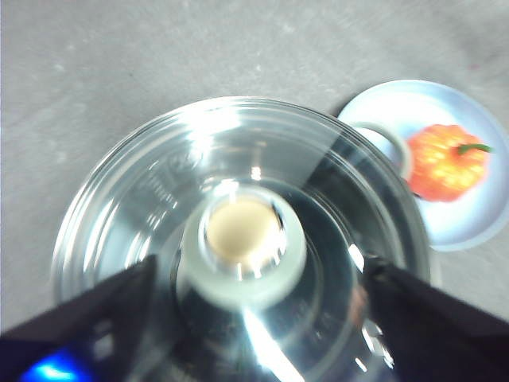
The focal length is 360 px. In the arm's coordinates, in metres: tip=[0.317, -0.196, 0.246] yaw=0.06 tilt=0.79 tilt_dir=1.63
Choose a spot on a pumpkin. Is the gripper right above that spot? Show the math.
Pumpkin: at (448, 162)
Where the gripper would land: (260, 292)
Error right in the picture ≈ 0.181 m
Error up in the picture ≈ 0.138 m
Picture right, in the arm's axes = (cos(yaw), sin(yaw)) = (cos(0.06), sin(0.06)) = (0.998, 0.060)
Picture up, in the arm's axes = (-sin(yaw), cos(yaw)) = (-0.060, 0.998)
Move = error right × picture right + error up × picture up = 0.181 × (0.998, 0.060) + 0.138 × (-0.060, 0.998) = (0.172, 0.149) m
Target = tip + move = (0.317, -0.196) + (0.172, 0.149) = (0.489, -0.047) m
Length of the move = √(0.172² + 0.149²) = 0.228 m
Lined up (within 0.02 m)? 0.228 ≥ 0.02, so no
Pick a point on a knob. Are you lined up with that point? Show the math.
Knob: at (241, 249)
Where the gripper would land: (260, 292)
Error right in the picture ≈ -0.009 m
Error up in the picture ≈ 0.019 m
Picture right, in the arm's axes = (cos(yaw), sin(yaw)) = (cos(0.06), sin(0.06)) = (0.998, 0.060)
Picture up, in the arm's axes = (-sin(yaw), cos(yaw)) = (-0.060, 0.998)
Move = error right × picture right + error up × picture up = -0.009 × (0.998, 0.060) + 0.019 × (-0.060, 0.998) = (-0.010, 0.018) m
Target = tip + move = (0.317, -0.196) + (-0.010, 0.018) = (0.307, -0.178) m
Length of the move = √((-0.010)² + 0.018²) = 0.021 m
Lined up (within 0.02 m)? 0.021 ≥ 0.02, so no
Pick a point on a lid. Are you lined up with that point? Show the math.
Lid: at (144, 207)
Where the gripper would land: (260, 292)
Error right in the picture ≈ -0.092 m
Error up in the picture ≈ 0.080 m
Picture right, in the arm's axes = (cos(yaw), sin(yaw)) = (cos(0.06), sin(0.06)) = (0.998, 0.060)
Picture up, in the arm's axes = (-sin(yaw), cos(yaw)) = (-0.060, 0.998)
Move = error right × picture right + error up × picture up = -0.092 × (0.998, 0.060) + 0.080 × (-0.060, 0.998) = (-0.097, 0.074) m
Target = tip + move = (0.317, -0.196) + (-0.097, 0.074) = (0.220, -0.122) m
Length of the move = √((-0.097)² + 0.074²) = 0.122 m
Lined up (within 0.02 m)? 0.122 ≥ 0.02, so no
